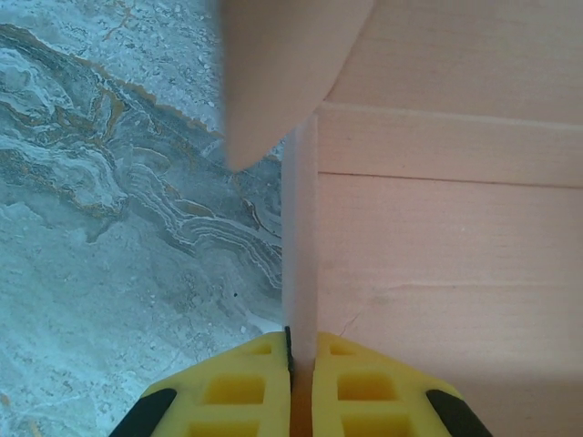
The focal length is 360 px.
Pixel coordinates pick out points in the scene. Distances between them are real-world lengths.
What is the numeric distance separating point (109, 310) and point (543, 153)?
6.75 inches

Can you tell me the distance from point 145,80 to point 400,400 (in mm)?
156

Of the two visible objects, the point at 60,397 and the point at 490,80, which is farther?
the point at 60,397

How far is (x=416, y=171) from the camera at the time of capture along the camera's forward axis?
0.430 ft

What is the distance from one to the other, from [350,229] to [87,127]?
11.4 cm

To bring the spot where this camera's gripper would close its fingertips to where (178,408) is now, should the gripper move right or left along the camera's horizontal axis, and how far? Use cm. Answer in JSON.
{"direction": "left", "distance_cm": 2.0}

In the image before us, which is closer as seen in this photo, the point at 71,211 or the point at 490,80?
the point at 490,80

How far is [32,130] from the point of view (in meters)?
0.14

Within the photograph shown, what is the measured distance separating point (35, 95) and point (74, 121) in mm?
17

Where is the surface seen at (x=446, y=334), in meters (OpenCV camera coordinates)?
(0.054, 0.042, 0.128)

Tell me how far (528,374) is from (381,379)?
9.6 centimetres

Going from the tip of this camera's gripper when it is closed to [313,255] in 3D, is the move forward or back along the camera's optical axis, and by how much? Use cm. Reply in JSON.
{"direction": "back", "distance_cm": 1.8}

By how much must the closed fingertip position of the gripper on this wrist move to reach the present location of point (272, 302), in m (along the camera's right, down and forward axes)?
(-0.012, 0.003, 0.071)

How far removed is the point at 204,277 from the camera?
0.15 metres

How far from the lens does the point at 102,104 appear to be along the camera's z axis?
0.15 metres

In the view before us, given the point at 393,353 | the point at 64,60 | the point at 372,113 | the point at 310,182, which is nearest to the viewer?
the point at 310,182

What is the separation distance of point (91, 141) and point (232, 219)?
66 mm

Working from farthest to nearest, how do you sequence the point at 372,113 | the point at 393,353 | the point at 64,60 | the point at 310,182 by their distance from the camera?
1. the point at 64,60
2. the point at 393,353
3. the point at 372,113
4. the point at 310,182

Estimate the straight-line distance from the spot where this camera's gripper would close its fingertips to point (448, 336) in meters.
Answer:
0.07

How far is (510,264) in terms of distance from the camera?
13.6 centimetres

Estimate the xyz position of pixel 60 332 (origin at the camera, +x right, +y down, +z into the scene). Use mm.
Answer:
(-90, 43, 135)

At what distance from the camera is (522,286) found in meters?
0.14

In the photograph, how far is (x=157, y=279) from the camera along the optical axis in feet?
0.49

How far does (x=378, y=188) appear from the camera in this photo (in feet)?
0.44

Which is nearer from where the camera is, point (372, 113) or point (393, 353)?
point (372, 113)

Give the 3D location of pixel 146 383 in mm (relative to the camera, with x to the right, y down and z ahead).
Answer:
(-60, 66, 143)

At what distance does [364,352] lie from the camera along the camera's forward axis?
0.251 feet
